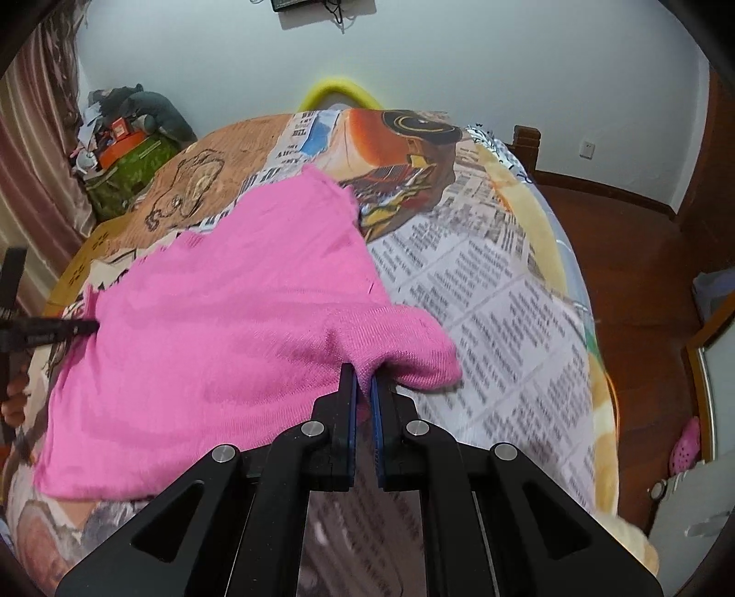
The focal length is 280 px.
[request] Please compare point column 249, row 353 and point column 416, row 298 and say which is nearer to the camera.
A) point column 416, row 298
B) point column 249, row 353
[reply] B)
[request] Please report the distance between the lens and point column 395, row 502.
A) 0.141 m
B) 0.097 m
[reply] B)
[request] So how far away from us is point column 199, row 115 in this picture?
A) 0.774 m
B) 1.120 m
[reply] B)
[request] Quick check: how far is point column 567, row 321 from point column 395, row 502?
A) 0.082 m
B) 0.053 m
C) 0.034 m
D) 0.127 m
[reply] D)
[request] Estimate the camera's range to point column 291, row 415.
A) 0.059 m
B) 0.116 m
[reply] B)
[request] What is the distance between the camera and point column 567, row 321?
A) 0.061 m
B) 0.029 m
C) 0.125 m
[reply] C)
